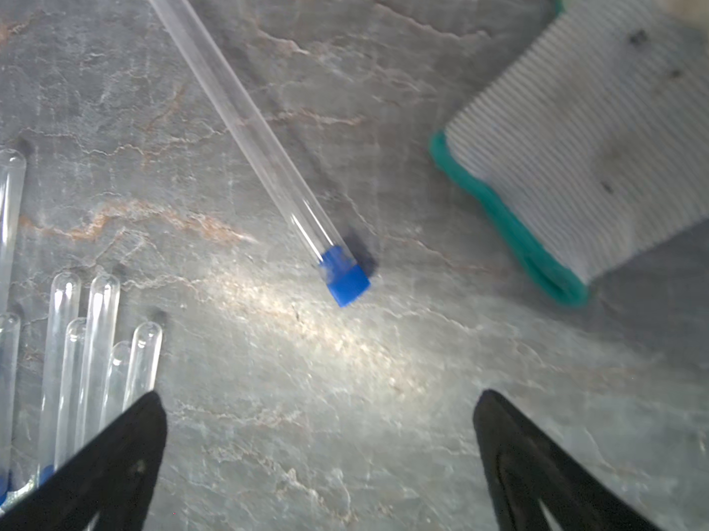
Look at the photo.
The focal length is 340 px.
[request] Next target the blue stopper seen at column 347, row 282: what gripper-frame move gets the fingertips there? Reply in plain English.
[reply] 1.1 cm right, 0.9 cm up and 4.7 cm forward to reach the blue stopper seen at column 347, row 282.
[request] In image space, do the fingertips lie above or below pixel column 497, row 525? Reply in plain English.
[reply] The fingertips appear above pixel column 497, row 525 in the shot.
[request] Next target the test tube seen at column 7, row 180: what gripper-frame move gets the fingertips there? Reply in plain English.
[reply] 18.7 cm left, 2.0 cm up and 12.5 cm forward to reach the test tube seen at column 7, row 180.
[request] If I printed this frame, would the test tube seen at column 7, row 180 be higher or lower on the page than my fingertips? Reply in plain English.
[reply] The test tube seen at column 7, row 180 is higher in the frame.
